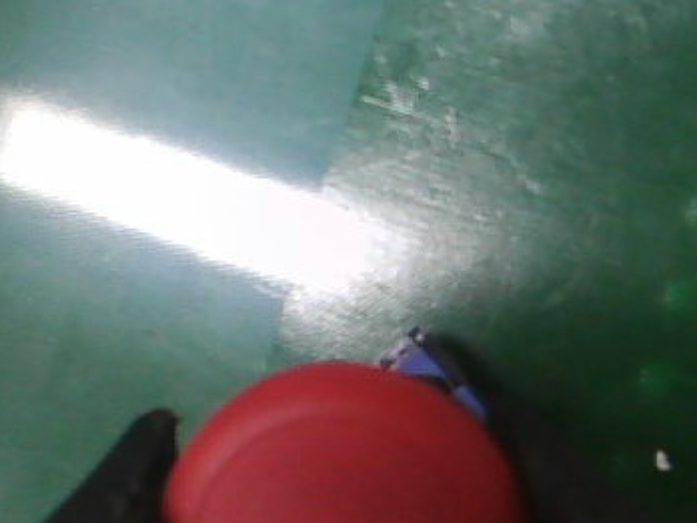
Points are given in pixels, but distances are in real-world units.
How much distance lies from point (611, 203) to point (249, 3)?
0.074 meters

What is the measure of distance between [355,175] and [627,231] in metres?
0.047

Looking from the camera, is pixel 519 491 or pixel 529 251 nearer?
pixel 519 491

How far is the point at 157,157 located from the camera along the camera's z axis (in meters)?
0.180

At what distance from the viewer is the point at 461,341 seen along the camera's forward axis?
171 mm

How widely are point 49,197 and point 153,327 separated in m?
0.032

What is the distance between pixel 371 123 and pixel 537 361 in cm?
5.0

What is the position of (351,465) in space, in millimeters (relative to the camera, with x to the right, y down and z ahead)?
(0, 18, 90)

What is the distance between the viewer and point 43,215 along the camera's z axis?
18.2 centimetres

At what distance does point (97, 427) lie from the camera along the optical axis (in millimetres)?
179

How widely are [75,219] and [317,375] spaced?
10.0cm

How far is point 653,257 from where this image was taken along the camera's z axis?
0.549 feet

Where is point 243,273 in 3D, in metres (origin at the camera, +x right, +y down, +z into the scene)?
(-0.019, 0.002, 0.176)

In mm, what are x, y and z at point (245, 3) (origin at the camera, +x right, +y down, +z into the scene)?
(-19, -47, 179)

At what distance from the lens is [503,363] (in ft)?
0.557

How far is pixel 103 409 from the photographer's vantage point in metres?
0.179

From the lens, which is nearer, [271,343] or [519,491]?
[519,491]

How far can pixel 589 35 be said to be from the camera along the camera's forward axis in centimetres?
17.0

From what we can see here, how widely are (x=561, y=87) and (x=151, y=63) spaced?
2.93 inches

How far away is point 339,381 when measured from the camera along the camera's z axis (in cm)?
9.5
